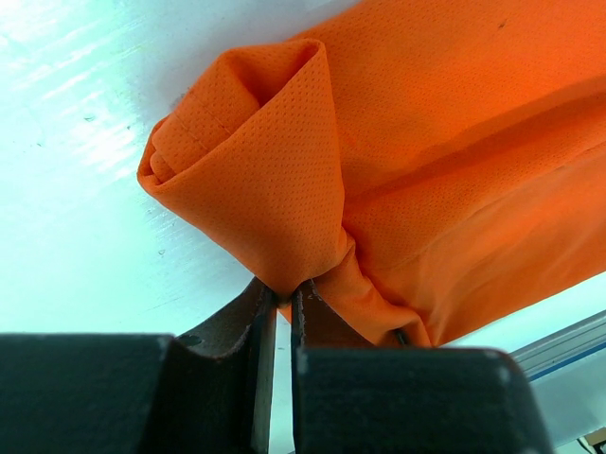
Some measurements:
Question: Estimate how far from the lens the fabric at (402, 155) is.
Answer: 0.140 meters

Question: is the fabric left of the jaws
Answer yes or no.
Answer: no

